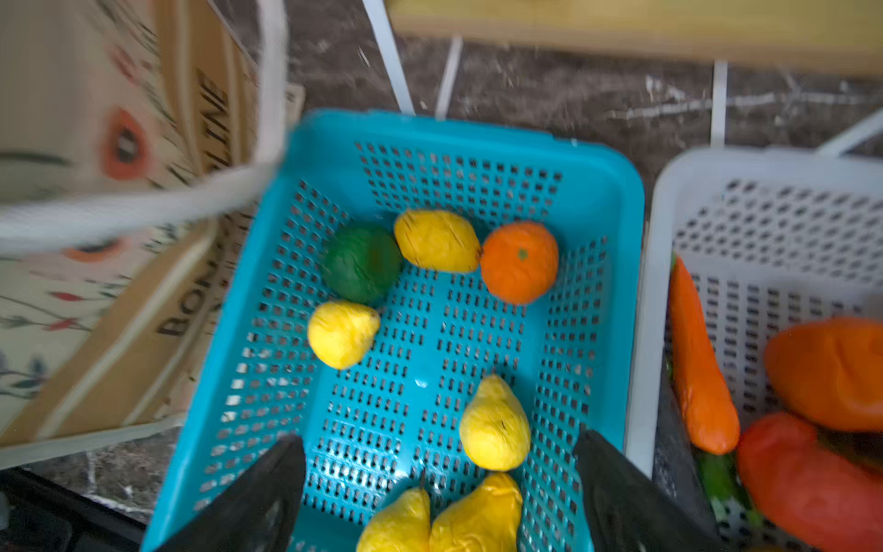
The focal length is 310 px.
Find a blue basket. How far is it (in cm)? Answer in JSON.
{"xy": [375, 416], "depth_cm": 28.8}
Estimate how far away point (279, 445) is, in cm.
8.5
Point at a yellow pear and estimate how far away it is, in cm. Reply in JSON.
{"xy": [476, 526], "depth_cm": 21.5}
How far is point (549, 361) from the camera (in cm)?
25.4
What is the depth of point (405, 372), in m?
0.293
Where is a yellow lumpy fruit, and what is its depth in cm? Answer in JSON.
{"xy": [437, 238], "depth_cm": 25.8}
